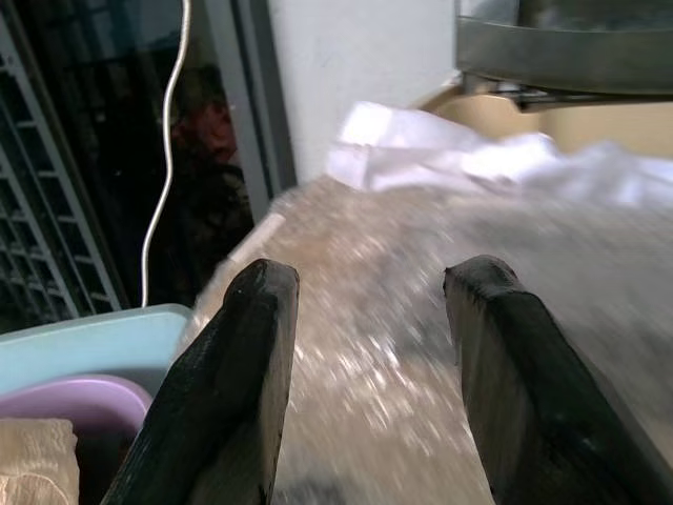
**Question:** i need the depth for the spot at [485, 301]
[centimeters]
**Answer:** 8

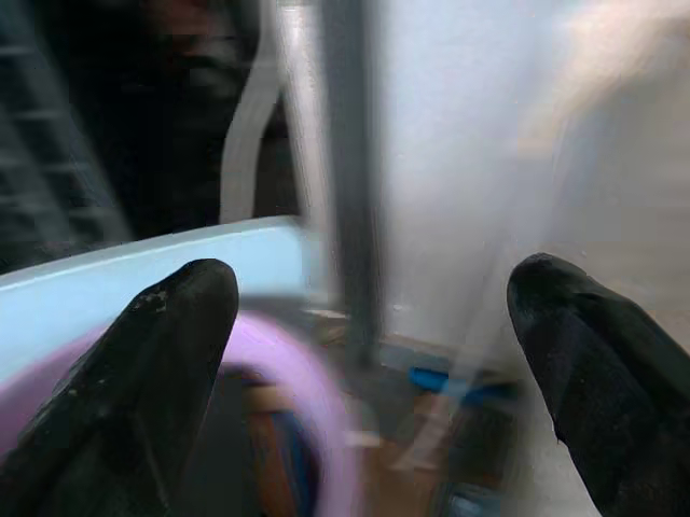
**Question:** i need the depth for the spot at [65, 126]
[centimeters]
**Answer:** 97

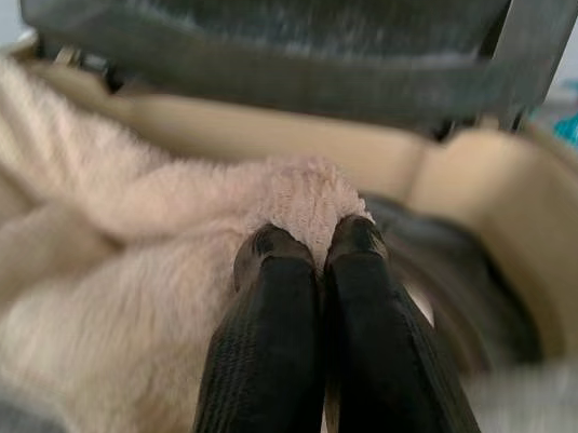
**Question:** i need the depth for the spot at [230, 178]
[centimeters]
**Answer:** 11

